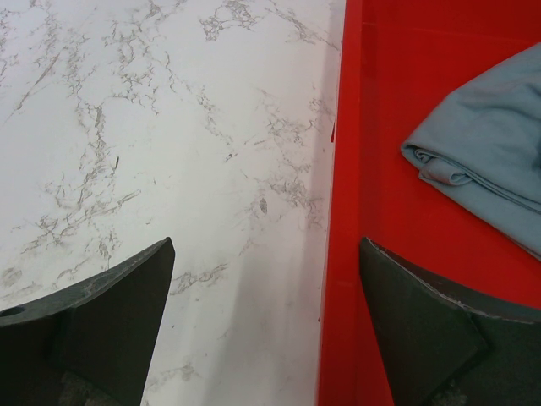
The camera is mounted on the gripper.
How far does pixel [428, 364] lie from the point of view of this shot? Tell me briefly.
About 8.6 centimetres.
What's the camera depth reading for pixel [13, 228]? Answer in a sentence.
Pixel [13, 228] sits about 23.4 centimetres away.
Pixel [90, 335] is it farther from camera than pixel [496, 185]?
no
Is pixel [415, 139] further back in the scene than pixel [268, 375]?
yes
